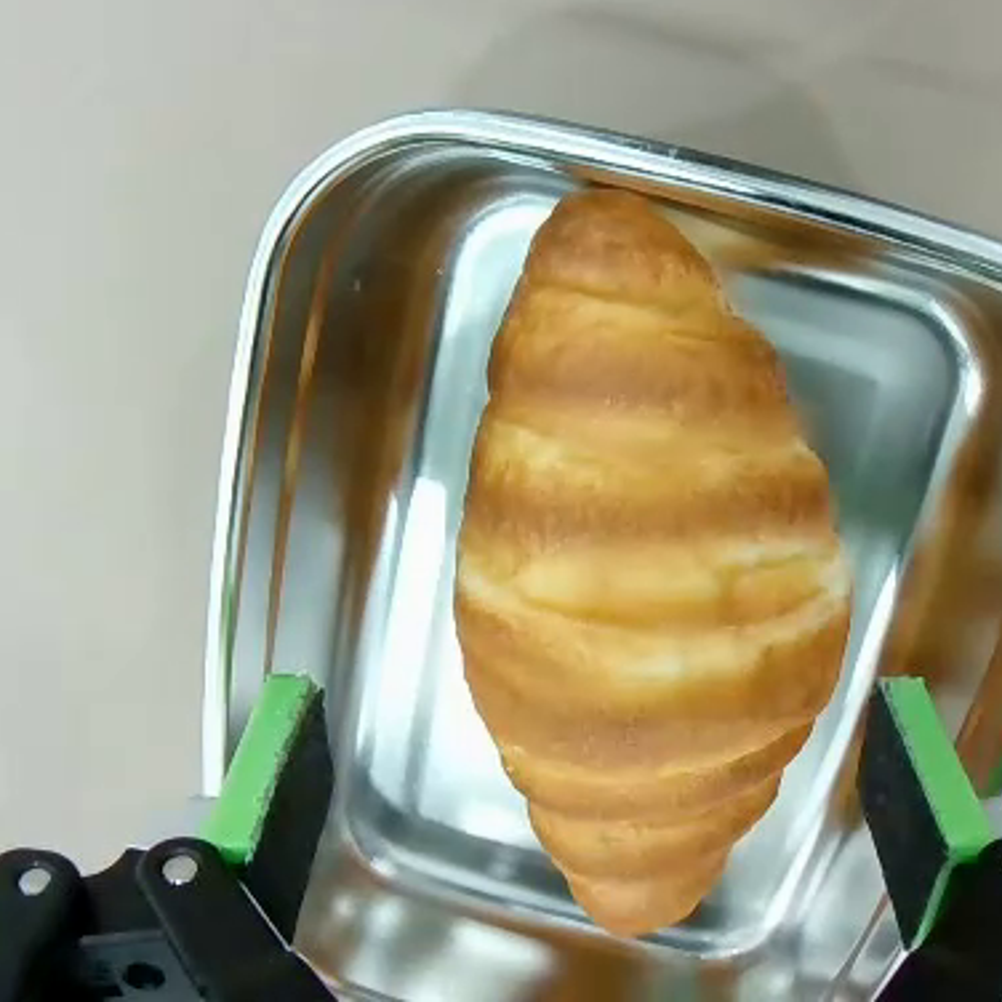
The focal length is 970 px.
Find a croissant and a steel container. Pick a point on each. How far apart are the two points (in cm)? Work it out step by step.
Croissant: at (651, 550), depth ~ 14.2 cm
Steel container: at (273, 390), depth ~ 13.8 cm
Offset across the image ~ 6.1 cm
Depth offset = 14.2 - 13.8 = 0.4 cm
Distance = sqrt(offset across the image**2 + depth offset**2) = sqrt(6.1**2 + 0.4**2) = 6.1 cm
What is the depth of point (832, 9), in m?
0.158
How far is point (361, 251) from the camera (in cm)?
14.9
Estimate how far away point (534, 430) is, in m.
0.148
